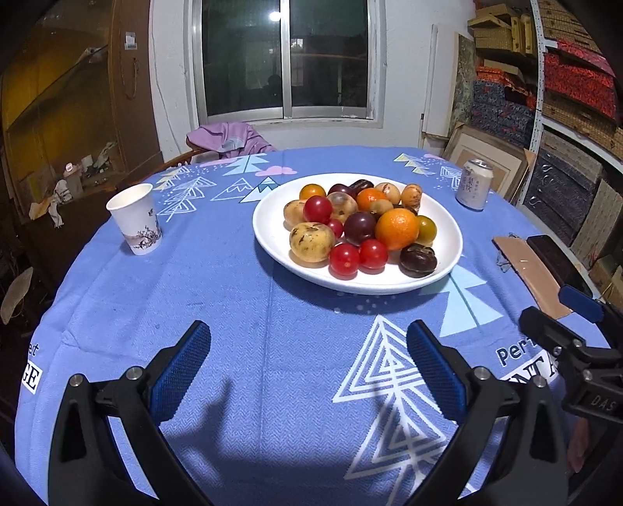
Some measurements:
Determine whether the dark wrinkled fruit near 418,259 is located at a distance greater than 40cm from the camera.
No.

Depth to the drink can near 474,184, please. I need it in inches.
13.6in.

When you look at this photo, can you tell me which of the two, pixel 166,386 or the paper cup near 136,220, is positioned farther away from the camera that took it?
The paper cup near 136,220.

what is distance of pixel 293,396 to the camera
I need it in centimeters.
15.3cm.

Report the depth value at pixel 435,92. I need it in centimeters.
111.3cm.

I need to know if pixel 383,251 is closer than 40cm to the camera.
Yes.

